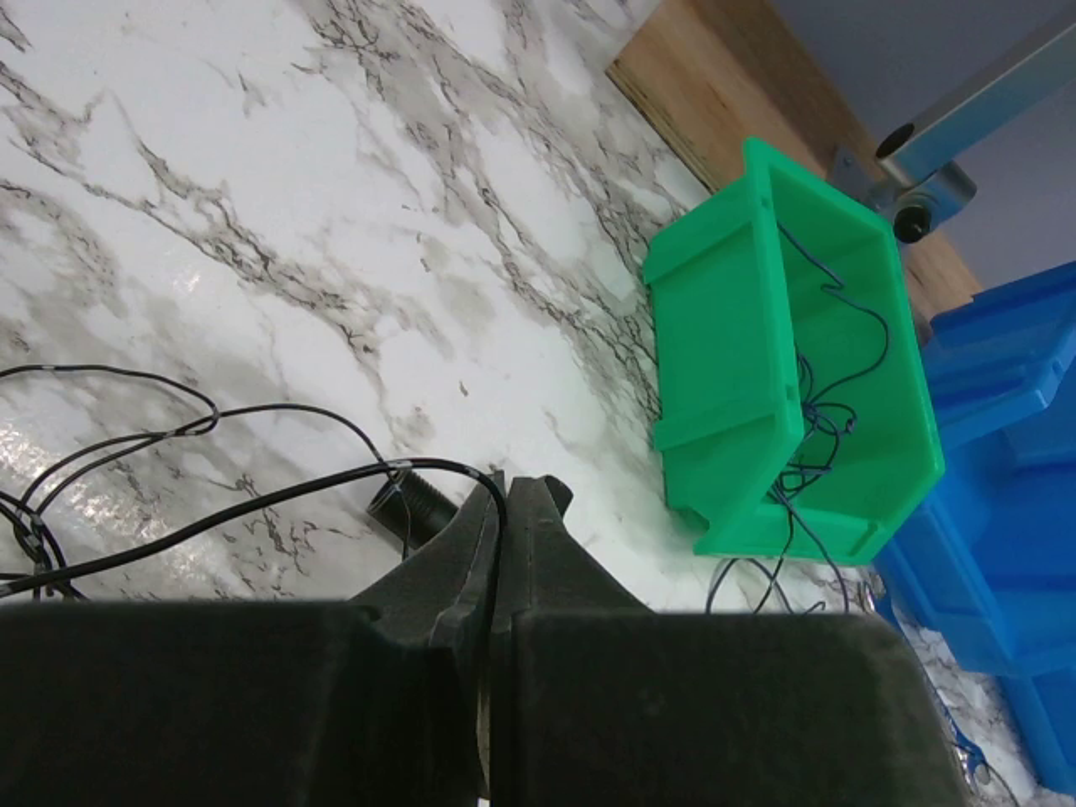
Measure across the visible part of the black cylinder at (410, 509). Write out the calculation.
Real span ≈ 2.0 cm
Opposite edges: (392, 532), (431, 486)
Apparent span = sqrt((431 - 392)^2 + (532 - 486)^2) = 60 px
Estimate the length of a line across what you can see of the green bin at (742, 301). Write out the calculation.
Real span ≈ 13.4 cm
Opposite edges: (660, 383), (913, 328)
Apparent span = sqrt((913 - 660)^2 + (383 - 328)^2) = 259 px
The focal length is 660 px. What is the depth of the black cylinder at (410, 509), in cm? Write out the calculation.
Distance from the camera = focal length * real span / apparent span = 660 * 2.0 / 60 = 22.0 cm
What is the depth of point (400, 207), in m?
0.27
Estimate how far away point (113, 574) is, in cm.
18.0
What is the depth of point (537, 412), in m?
0.28
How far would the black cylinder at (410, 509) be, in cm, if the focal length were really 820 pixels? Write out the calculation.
Distance from the camera = focal length * real span / apparent span = 820 * 2.0 / 60 = 27.3 cm
